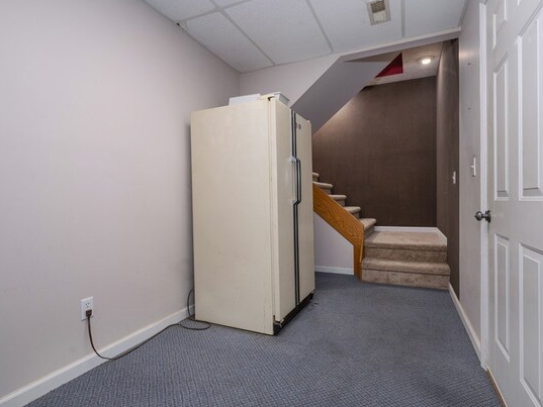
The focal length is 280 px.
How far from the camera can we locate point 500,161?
128 centimetres

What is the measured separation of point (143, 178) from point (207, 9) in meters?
1.31

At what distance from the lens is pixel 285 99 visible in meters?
2.26

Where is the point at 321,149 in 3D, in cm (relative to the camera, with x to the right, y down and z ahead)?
(83, -89, 471)

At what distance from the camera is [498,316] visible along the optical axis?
1.33 meters

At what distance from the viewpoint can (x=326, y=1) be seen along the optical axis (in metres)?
2.01

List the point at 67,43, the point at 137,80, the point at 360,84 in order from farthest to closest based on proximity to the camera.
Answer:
the point at 360,84 → the point at 137,80 → the point at 67,43

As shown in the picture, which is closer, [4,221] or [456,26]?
[4,221]

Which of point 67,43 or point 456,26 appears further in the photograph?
point 456,26

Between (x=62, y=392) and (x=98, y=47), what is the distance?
75.0 inches

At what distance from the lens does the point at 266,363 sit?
1.68m

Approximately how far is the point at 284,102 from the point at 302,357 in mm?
1812

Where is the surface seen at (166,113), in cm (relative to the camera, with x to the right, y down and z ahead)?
(-80, -69, 220)

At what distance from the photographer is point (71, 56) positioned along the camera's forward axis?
160 centimetres

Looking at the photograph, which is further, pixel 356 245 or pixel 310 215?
pixel 356 245

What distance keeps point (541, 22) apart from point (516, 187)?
57 centimetres

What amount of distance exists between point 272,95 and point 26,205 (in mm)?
1569

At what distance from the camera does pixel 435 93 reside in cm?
395

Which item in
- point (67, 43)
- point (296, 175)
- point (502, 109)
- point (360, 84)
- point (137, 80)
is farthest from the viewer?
point (360, 84)

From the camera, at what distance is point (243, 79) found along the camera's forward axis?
3.19m

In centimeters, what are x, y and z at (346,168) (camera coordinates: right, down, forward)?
(121, -56, 452)

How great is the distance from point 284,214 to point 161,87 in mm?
1327

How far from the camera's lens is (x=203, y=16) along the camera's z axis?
7.13 feet
